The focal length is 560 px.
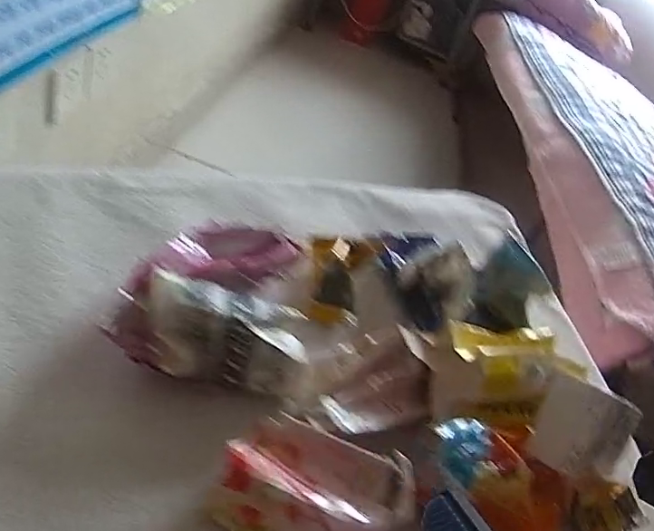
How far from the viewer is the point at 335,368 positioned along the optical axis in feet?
0.999

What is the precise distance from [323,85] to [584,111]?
3.301 ft

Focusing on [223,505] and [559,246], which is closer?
[223,505]

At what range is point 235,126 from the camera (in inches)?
56.56

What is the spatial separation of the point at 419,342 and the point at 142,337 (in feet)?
0.519

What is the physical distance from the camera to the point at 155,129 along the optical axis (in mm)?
1134

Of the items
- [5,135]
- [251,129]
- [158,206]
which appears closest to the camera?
[158,206]

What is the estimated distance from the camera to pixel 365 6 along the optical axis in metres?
2.237

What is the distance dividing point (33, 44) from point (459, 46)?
204.3 cm

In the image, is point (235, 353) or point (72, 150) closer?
point (235, 353)

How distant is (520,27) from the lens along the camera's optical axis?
1663mm

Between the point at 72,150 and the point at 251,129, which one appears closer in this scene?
the point at 72,150

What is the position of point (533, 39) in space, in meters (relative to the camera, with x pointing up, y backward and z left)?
(0.702, -1.547, -0.667)

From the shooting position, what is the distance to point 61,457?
233 millimetres

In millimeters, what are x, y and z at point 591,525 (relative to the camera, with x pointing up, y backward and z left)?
(-159, -310, -185)

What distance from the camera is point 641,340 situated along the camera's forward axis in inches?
20.56

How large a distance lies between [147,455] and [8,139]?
1.725 ft

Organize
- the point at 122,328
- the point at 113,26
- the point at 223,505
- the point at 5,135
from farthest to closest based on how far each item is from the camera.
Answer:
the point at 113,26 > the point at 5,135 > the point at 122,328 > the point at 223,505

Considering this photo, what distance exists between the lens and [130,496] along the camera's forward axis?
23.4cm

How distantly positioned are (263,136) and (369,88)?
0.697 metres

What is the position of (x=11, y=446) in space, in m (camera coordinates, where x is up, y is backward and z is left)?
(-0.085, -0.225, 0.149)

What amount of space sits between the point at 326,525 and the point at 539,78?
128.8 cm

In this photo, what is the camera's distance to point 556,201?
844mm
